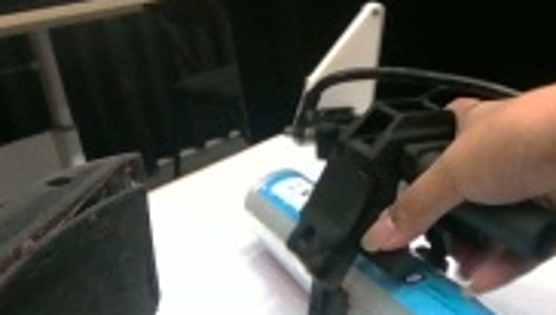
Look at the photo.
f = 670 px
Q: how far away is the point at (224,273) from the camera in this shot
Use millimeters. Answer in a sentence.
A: The distance between the lens and the point at (224,273) is 503 millimeters.
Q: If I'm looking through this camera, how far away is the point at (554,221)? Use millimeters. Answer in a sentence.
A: Along the camera's viewing axis, the point at (554,221) is 260 millimeters out.
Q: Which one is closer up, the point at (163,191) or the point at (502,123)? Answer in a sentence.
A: Between the point at (163,191) and the point at (502,123), the one that comes first in depth is the point at (502,123).
